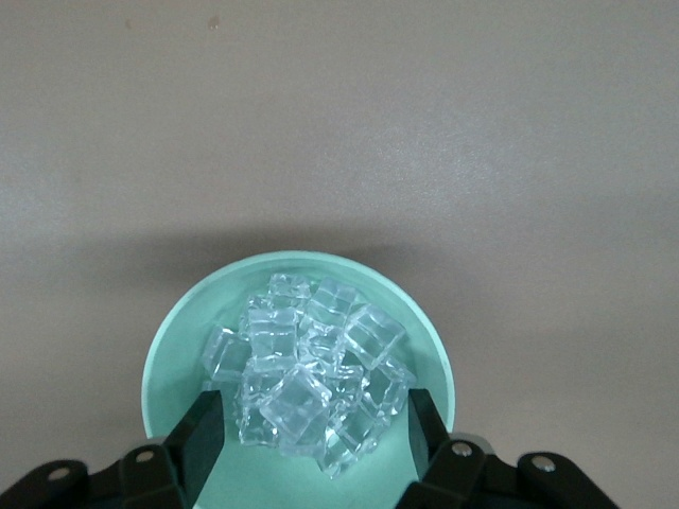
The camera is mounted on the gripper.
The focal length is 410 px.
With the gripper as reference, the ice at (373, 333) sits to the right.
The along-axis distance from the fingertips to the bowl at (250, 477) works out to 3.4 centimetres.
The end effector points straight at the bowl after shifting 3.4 centimetres to the left and 5.5 centimetres down.
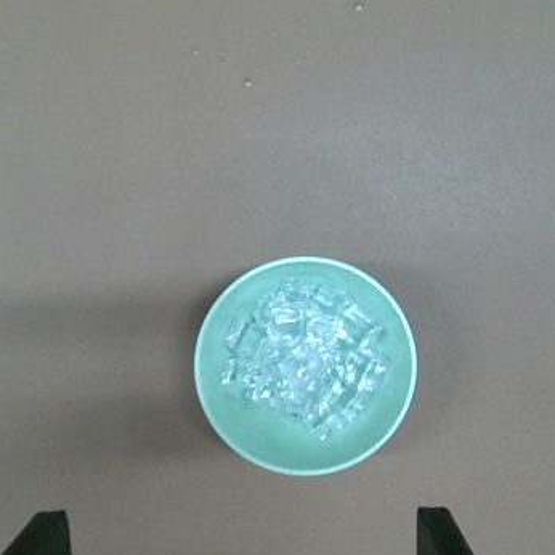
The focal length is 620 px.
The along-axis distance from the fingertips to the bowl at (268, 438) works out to 23.0 centimetres.
